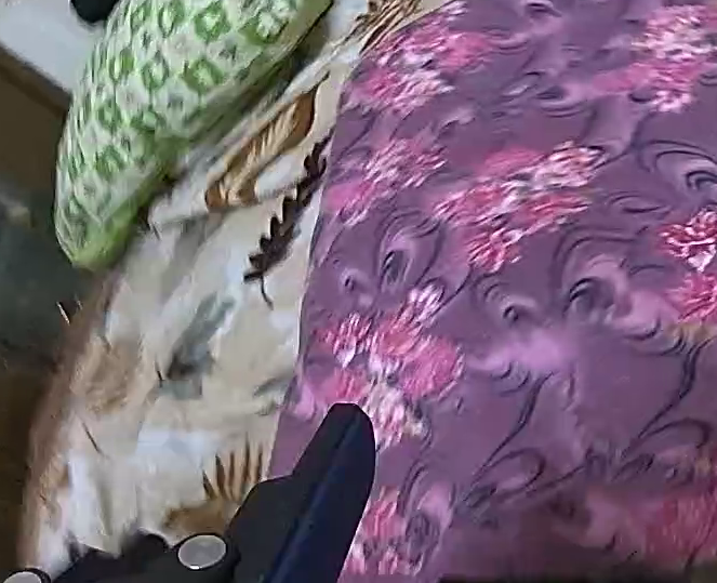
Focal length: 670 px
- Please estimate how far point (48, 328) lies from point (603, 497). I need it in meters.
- Roughly 1.286 m.
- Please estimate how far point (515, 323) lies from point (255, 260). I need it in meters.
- Roughly 0.339 m.
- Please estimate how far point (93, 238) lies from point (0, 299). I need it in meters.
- Roughly 0.520 m.
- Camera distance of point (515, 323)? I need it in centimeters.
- Roughly 21.3 cm.
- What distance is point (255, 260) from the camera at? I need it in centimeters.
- Roughly 52.4 cm.
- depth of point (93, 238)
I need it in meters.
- Roughly 0.837 m.
